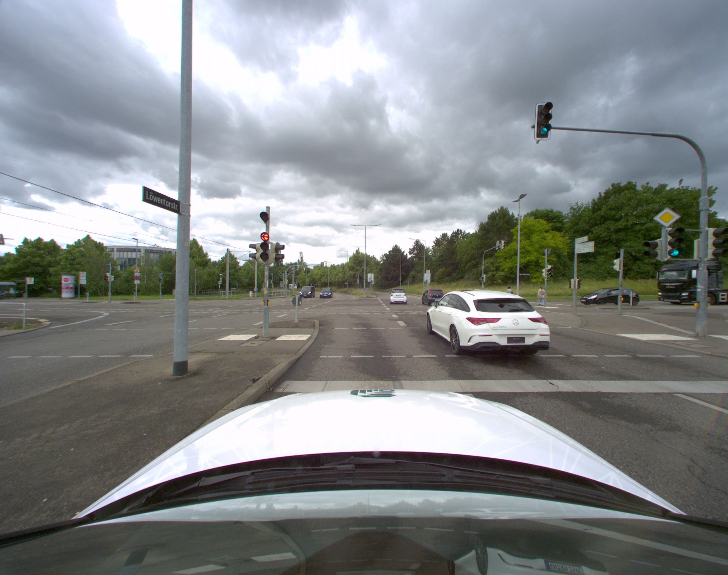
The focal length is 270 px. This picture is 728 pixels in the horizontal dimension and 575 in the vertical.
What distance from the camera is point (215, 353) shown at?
623cm

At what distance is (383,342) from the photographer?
7.57 meters

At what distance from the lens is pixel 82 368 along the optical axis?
5.28 meters

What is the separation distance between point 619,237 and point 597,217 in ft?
18.8

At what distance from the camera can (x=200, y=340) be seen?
8030 millimetres

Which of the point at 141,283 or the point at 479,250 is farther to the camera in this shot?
the point at 479,250

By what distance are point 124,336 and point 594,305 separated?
26.5m

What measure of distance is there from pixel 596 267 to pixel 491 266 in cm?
1525

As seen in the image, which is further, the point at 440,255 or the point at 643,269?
the point at 440,255

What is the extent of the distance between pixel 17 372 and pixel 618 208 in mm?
62214

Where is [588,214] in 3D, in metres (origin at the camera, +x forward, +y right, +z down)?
(52.63, 42.33, -13.63)

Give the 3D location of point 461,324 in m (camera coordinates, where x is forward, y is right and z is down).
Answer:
(5.66, 1.93, 0.80)

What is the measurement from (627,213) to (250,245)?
60.0 meters

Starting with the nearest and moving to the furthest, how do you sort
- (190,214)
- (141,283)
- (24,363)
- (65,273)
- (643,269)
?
1. (190,214)
2. (24,363)
3. (643,269)
4. (141,283)
5. (65,273)

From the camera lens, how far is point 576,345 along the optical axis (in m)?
6.91

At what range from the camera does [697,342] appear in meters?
7.08

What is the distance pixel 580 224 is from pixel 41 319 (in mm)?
72479

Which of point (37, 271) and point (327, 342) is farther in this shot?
point (37, 271)

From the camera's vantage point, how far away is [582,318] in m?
12.5

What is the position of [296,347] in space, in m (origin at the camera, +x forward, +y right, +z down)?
(6.81, -1.83, 1.53)

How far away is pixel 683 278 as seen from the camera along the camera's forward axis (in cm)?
2165

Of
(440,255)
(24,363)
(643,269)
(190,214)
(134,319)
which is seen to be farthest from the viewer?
(440,255)

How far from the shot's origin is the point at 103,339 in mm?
8358
